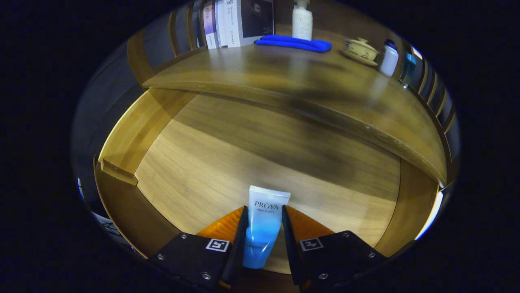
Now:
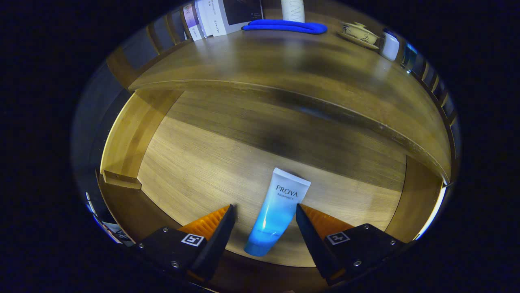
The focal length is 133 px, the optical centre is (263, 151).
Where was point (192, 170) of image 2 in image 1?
[193, 172]
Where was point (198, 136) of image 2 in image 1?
[203, 141]
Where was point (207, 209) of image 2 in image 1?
[204, 211]
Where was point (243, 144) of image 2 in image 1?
[246, 151]
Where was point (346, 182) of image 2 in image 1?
[341, 191]
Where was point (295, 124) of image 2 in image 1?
[296, 136]
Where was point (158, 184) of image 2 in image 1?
[156, 183]
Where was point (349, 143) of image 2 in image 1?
[344, 156]
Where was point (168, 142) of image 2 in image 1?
[173, 143]
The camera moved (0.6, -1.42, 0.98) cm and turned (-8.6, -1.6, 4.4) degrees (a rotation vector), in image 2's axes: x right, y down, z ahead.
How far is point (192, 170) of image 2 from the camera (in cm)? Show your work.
Same point in image 1: (193, 172)
Lens distortion: too large to triangulate
Depth ≈ 15.8 cm
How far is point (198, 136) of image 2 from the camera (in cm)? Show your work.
Same point in image 1: (203, 141)
Lens distortion: too large to triangulate
Depth ≈ 17.3 cm
